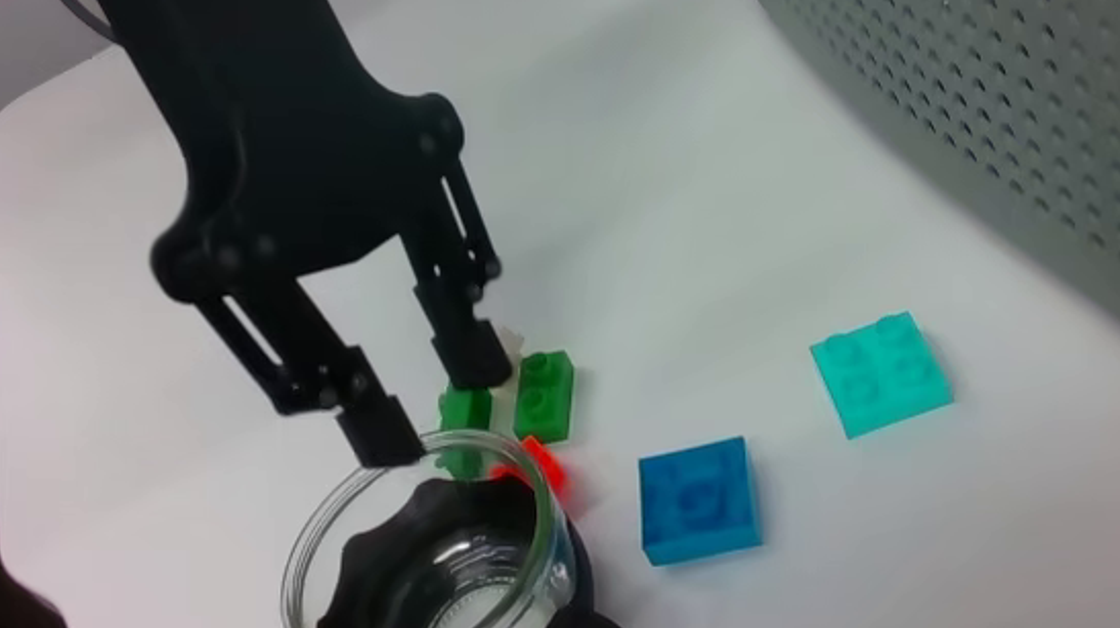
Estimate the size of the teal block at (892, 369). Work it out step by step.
Real size: about 3.1 cm
Endpoints: (830, 391), (932, 355)
Size in the image = sqrt((932 - 830)^2 + (391 - 355)^2) = 108 px
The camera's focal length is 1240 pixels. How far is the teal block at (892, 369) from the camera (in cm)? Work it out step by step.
Depth = focal length * real size / size in the image = 1240 * 3.1 / 108 = 35.6 cm
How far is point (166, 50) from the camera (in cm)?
27.8
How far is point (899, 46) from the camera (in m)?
0.377
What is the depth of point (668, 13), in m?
0.568
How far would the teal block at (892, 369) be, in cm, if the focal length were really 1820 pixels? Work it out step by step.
Depth = focal length * real size / size in the image = 1820 * 3.1 / 108 = 52.2 cm
